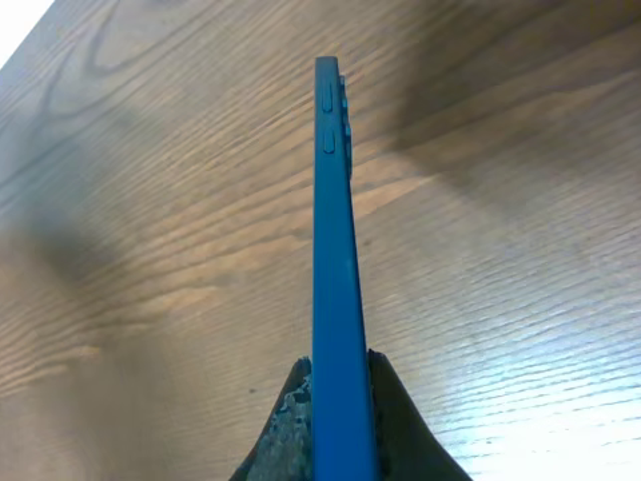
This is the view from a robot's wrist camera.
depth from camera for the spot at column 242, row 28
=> 319 mm
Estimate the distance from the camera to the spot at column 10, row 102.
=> 488 mm
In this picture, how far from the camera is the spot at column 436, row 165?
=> 247 mm
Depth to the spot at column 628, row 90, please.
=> 201 mm
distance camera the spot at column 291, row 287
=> 298 mm
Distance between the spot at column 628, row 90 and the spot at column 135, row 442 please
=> 435 mm
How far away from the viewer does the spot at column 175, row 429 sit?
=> 355 mm
